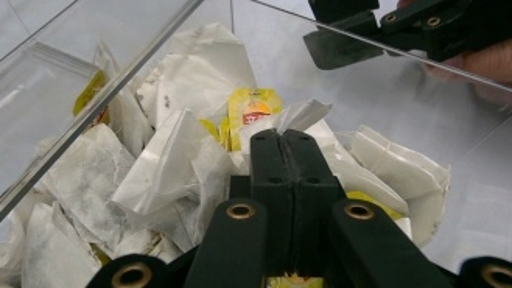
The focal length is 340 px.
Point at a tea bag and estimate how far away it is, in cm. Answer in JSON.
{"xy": [414, 175], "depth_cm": 13.7}
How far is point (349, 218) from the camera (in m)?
0.070
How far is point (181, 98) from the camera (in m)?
0.140
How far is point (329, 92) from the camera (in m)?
0.243
